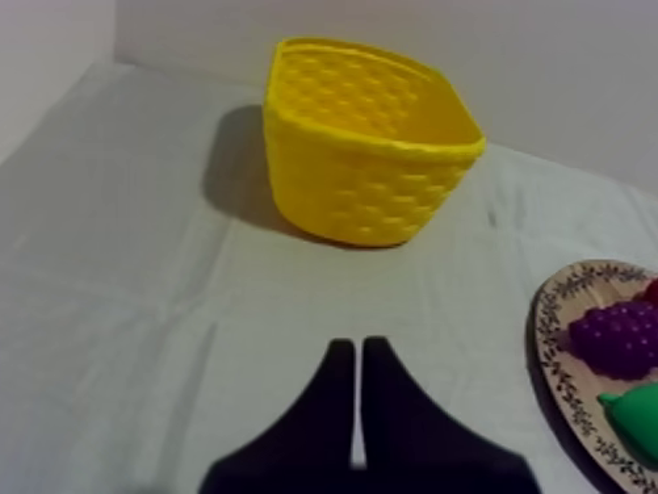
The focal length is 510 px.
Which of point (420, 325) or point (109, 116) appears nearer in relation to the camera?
point (420, 325)

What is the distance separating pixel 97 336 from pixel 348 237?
0.225m

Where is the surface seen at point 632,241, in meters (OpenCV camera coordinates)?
(0.398, -0.008, 0.583)

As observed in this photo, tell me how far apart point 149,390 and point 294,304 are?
0.133 m

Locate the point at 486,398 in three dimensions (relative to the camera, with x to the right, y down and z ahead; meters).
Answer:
(0.116, 0.112, 0.351)

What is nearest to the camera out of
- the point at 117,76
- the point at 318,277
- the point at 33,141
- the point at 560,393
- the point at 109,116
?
the point at 560,393

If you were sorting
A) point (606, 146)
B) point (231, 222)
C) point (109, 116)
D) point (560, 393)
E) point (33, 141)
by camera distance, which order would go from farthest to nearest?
point (606, 146) → point (109, 116) → point (33, 141) → point (231, 222) → point (560, 393)

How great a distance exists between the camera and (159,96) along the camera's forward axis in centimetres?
59.9

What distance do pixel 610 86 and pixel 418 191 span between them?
0.432 metres

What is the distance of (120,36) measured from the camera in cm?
63.7

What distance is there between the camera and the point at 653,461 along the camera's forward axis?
31.1 centimetres

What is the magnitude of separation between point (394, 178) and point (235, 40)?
14.76 inches

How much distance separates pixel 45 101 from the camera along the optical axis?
1.693 ft

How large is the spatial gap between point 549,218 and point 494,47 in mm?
240

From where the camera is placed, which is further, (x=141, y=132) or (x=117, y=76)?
(x=117, y=76)

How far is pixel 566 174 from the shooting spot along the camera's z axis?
0.682 metres

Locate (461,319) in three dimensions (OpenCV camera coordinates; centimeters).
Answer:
(11.0, 6.1, 41.0)

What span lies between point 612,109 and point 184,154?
59.1 cm

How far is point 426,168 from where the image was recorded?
39.2cm

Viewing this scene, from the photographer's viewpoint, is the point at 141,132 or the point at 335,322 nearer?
the point at 335,322

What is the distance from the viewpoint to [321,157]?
1.252 feet

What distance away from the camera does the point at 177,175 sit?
48.0 centimetres

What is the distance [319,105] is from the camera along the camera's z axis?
1.902 ft
